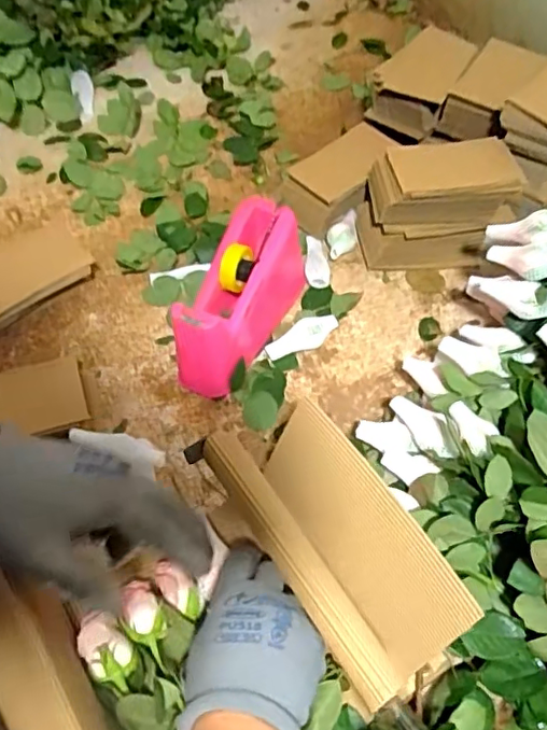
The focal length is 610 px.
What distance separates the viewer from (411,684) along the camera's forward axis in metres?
0.476

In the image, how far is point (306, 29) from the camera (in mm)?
1044

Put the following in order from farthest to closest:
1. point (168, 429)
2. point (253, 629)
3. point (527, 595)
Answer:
point (168, 429)
point (527, 595)
point (253, 629)

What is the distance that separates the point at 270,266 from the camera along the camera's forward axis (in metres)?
0.671

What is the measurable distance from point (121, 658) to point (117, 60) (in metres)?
0.883

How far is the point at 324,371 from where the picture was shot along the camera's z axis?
681 mm

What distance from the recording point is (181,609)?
1.513ft

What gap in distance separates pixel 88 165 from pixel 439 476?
0.636m

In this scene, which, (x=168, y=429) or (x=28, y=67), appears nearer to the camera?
(x=168, y=429)

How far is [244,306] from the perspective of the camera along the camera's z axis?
65.1 centimetres

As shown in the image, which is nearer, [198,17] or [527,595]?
[527,595]

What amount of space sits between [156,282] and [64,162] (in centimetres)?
26.7

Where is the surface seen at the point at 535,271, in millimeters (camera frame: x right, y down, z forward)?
(253, -89, 567)

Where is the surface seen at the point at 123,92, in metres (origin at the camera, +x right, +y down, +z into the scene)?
(-0.215, -0.401, 0.953)

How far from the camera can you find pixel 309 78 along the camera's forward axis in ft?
3.164

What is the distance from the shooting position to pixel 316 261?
2.428ft

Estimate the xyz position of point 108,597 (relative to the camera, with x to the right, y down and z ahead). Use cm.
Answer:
(-9.9, 14.3, 38.4)

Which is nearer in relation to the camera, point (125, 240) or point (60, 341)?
point (60, 341)

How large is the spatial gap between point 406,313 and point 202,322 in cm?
25.3

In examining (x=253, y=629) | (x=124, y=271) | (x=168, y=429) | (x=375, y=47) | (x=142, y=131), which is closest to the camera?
(x=253, y=629)

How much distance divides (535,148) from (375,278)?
236mm

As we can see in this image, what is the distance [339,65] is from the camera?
1.001 meters

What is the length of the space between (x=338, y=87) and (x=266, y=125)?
13.6 cm
